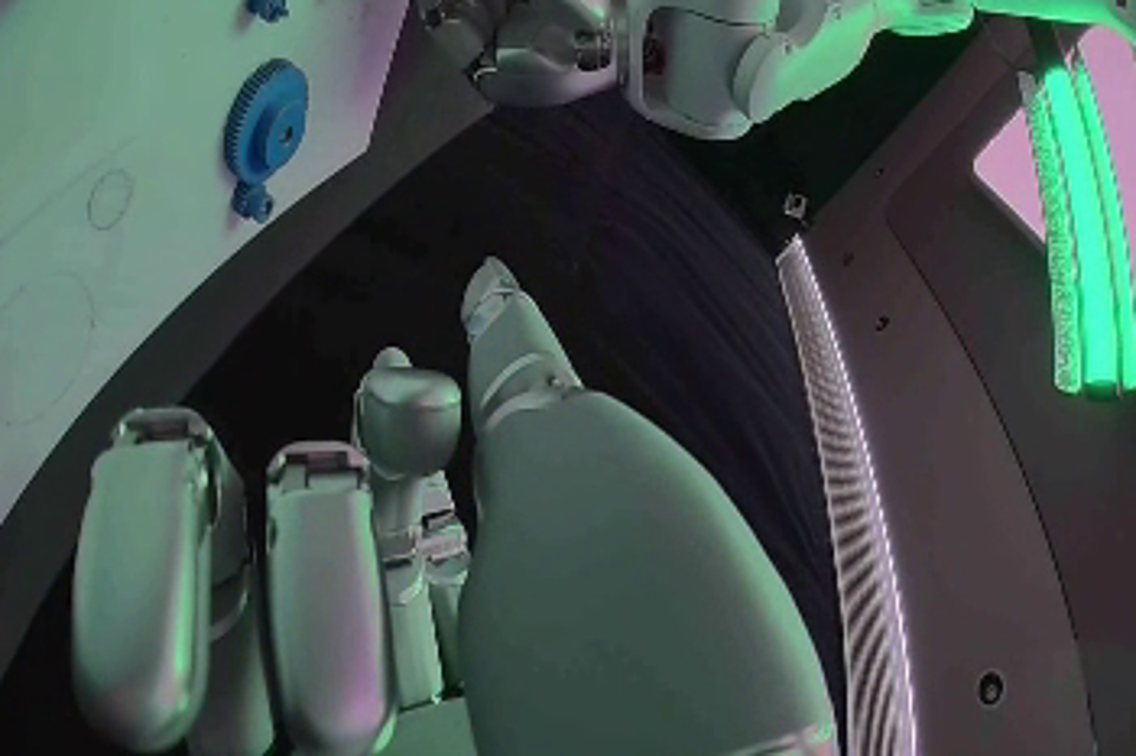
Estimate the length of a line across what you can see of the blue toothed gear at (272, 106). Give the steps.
Physical size ≈ 5.9 cm
Edge pixels: (242, 183), (290, 63)
Apparent size = √((290 − 242)² + (183 − 63)²) = 129 px
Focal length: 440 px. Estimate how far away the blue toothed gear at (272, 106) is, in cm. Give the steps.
Distance from the camera = focal length × physical size ÷ apparent size = 440 × 5.9 ÷ 129 = 20.1 cm
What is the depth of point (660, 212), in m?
1.745
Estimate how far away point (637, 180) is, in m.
1.773
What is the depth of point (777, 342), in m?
1.940
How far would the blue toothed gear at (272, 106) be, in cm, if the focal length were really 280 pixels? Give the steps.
Distance from the camera = focal length × physical size ÷ apparent size = 280 × 5.9 ÷ 129 = 12.8 cm
